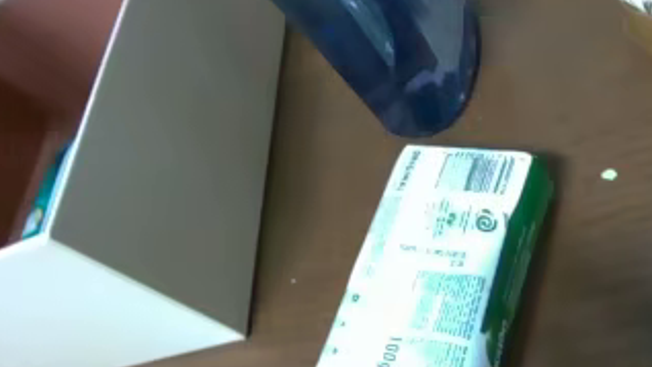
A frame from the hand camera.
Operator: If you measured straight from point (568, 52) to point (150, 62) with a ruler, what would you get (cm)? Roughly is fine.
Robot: 16 cm.
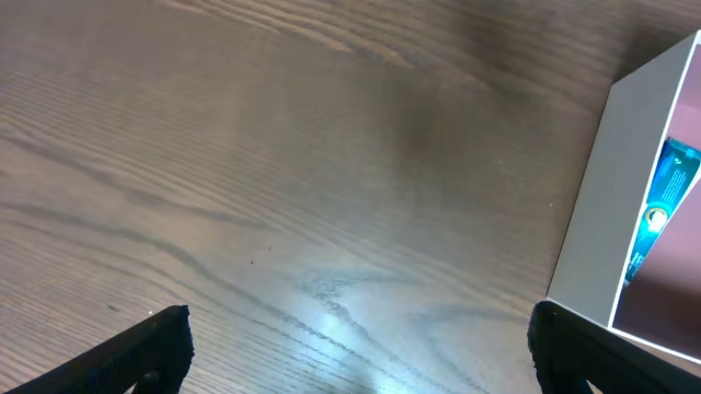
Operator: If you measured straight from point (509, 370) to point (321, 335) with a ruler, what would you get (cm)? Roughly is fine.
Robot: 16 cm.
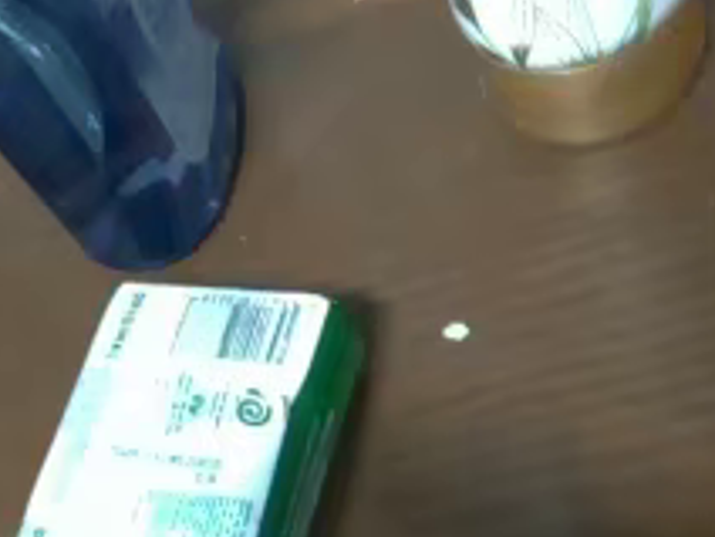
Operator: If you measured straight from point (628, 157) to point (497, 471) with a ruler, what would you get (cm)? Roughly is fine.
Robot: 8 cm.
